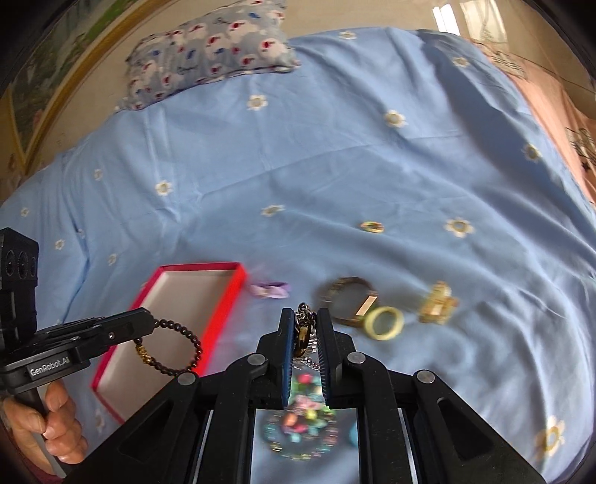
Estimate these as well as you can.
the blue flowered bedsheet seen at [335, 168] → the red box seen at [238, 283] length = 0.30 metres
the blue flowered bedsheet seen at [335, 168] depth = 0.44 metres
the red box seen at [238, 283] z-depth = 0.31 metres
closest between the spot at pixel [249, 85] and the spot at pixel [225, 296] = the spot at pixel [225, 296]
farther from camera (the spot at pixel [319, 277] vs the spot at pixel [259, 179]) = the spot at pixel [259, 179]
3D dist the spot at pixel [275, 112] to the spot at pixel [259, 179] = 0.17 metres
